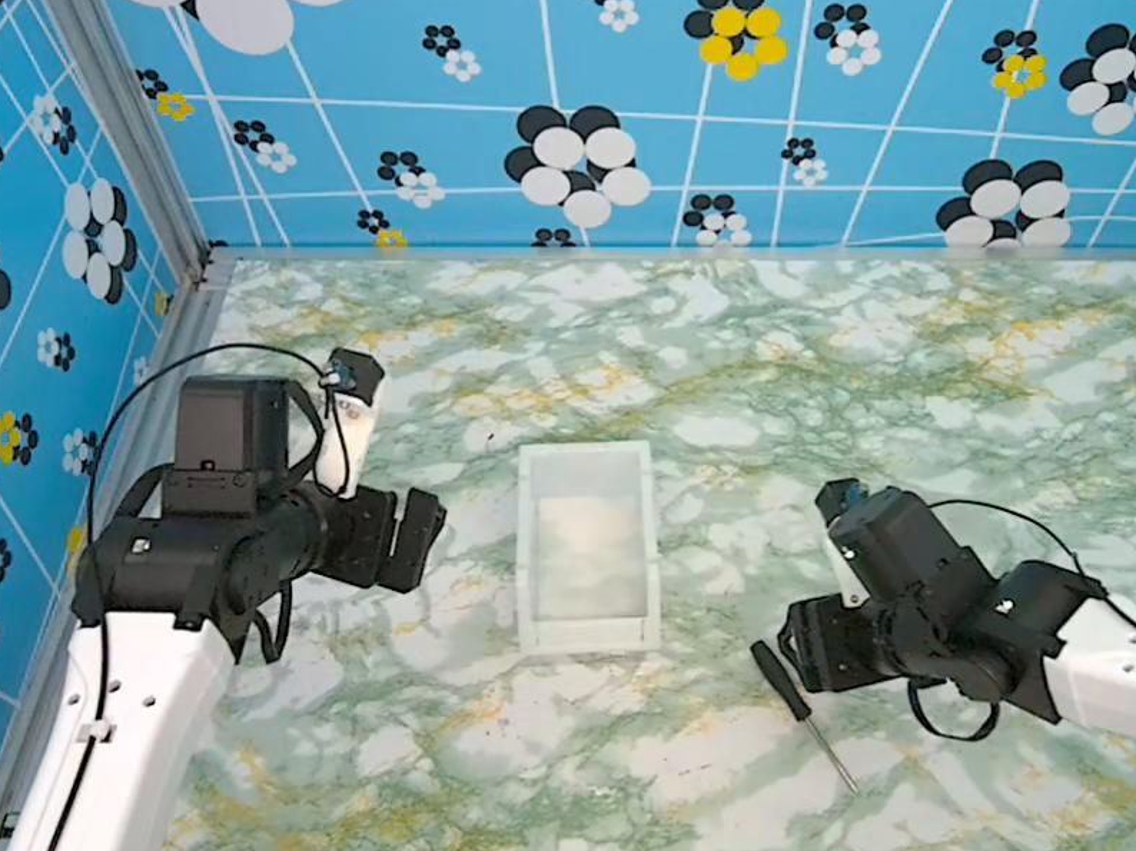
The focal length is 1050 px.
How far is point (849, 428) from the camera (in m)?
1.073
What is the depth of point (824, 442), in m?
1.062
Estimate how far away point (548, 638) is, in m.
0.889
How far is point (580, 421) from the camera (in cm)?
108.0
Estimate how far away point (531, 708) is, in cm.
89.3
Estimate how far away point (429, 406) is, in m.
1.096
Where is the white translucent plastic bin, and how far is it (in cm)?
(590, 552), 98.2 cm
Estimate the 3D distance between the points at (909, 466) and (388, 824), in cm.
57.6
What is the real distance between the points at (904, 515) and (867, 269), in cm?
59.7
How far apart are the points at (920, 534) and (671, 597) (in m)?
0.343
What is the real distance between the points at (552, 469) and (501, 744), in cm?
23.7
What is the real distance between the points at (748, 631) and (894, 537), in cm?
32.1
